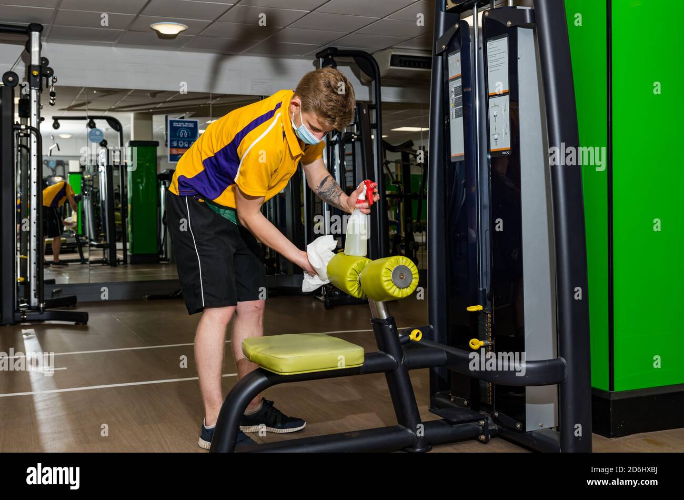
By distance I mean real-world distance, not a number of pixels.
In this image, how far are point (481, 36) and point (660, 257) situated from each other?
106 cm

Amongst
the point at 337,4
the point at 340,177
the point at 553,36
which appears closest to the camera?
the point at 553,36

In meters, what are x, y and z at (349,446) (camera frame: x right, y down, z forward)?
(0.02, 0.58, 1.98)

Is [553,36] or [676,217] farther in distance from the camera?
[676,217]

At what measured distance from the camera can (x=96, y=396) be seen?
3080mm

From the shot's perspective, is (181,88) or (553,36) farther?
(181,88)

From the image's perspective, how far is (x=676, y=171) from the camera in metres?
2.53

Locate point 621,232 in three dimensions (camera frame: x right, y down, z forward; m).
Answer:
(1.01, -0.06, 2.42)

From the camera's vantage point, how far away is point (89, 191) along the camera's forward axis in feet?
24.1

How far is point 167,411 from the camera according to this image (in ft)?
9.20

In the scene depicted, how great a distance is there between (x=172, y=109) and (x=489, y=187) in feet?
17.2

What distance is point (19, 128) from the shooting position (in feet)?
16.6

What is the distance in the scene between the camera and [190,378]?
11.1 feet

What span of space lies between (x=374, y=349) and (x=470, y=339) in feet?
4.98

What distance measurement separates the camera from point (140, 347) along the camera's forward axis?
13.9 ft

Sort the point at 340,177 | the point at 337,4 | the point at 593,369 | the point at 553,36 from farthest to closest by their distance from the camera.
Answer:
the point at 340,177
the point at 337,4
the point at 593,369
the point at 553,36

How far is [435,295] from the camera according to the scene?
8.41 ft

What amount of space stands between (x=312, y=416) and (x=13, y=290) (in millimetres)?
3339

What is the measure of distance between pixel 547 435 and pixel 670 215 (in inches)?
38.2

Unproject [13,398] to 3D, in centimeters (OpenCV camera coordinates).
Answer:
(-149, 68, 304)

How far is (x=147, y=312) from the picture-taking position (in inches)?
227

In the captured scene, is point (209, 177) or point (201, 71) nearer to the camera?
point (209, 177)
